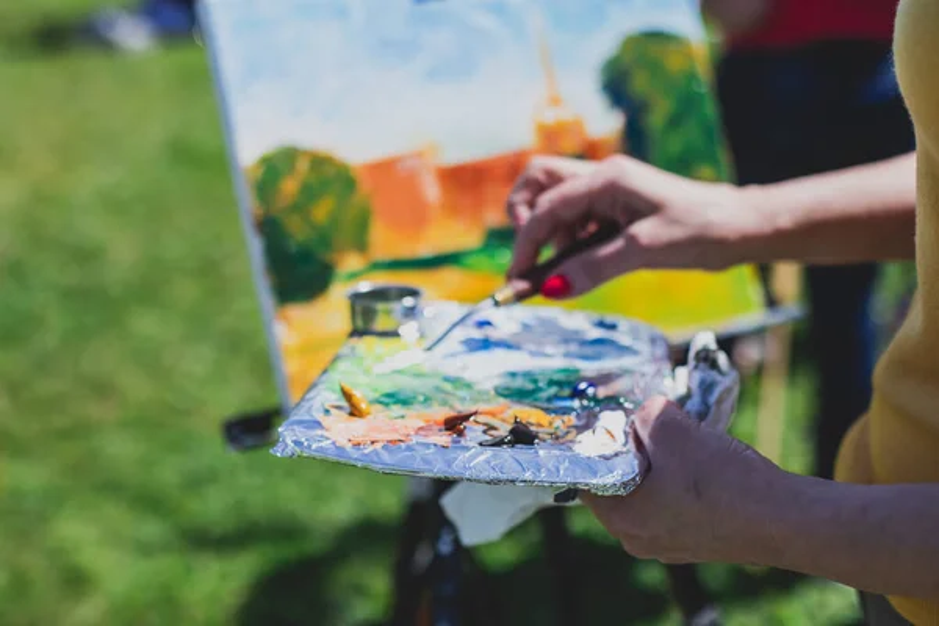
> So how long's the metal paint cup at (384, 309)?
50 millimeters
